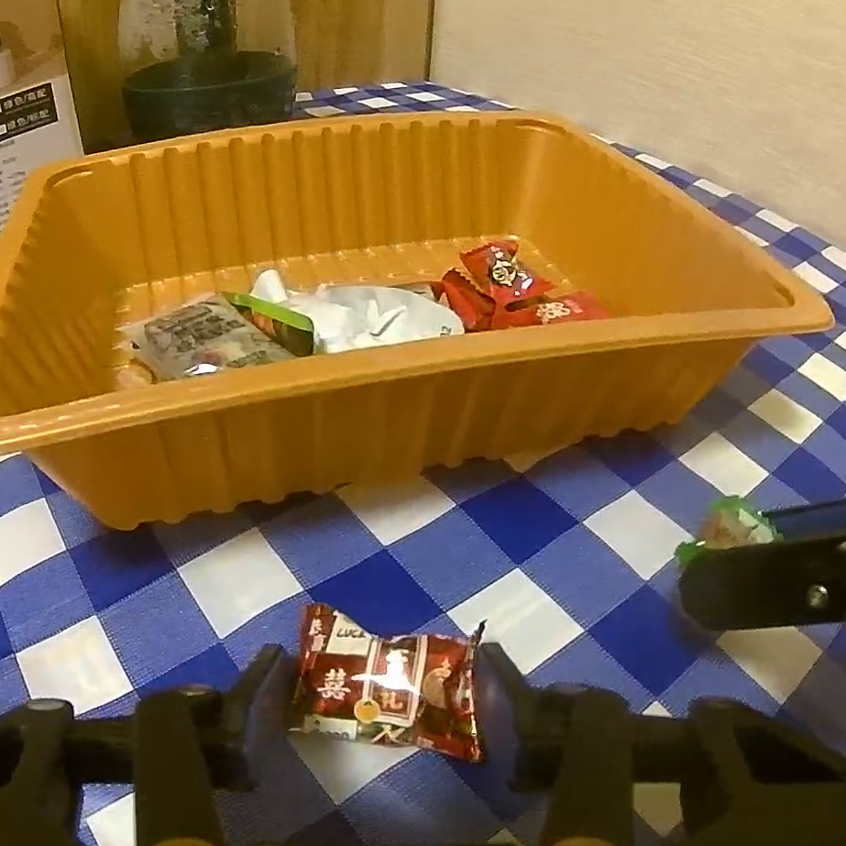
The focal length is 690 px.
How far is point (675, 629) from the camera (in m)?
0.183
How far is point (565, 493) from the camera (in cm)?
21.9
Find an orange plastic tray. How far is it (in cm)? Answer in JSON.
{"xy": [104, 242], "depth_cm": 29.1}
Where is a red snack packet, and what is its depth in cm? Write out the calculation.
Location: (404, 689)
Opposite edges: (384, 743), (400, 636)
Apparent size = √((400 − 384)² + (743 − 636)²) = 108 px
Physical size ≈ 2.5 cm
Distance from the camera = focal length × physical size ÷ apparent size = 690 × 2.5 ÷ 108 = 16.0 cm
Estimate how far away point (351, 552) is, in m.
0.200
